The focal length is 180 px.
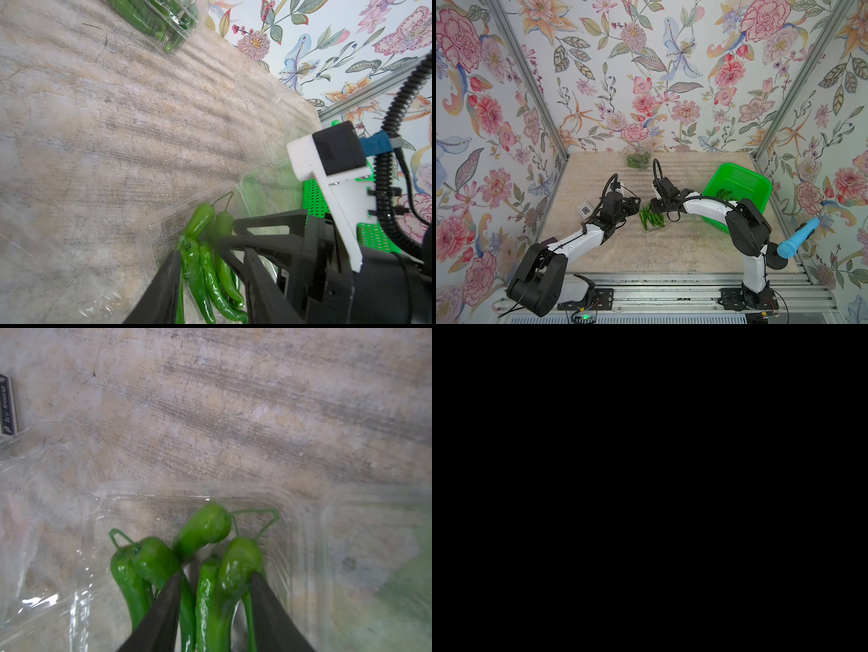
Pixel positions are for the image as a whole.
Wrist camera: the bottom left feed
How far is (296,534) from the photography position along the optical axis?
0.14 metres

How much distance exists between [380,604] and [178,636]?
140mm

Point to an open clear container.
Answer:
(292, 524)

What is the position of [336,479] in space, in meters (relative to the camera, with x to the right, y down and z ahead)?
(0.087, -0.007, 0.131)

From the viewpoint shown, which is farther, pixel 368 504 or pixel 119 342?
pixel 119 342

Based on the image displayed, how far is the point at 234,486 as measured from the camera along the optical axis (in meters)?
0.15

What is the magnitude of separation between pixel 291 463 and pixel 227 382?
8.5cm

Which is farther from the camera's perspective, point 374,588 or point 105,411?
point 105,411

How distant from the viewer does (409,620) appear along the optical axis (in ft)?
0.38

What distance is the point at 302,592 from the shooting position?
133mm

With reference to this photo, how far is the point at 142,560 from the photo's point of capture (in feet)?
0.35

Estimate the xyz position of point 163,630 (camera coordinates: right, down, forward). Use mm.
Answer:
(-19, 47, 67)

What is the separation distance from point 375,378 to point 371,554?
0.377 ft

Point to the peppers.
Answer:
(228, 575)

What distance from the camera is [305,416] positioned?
13.8cm

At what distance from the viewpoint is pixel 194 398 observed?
0.16 meters

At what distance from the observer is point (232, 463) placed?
0.15 meters

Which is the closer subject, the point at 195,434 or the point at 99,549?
the point at 195,434

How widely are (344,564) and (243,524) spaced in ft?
0.24
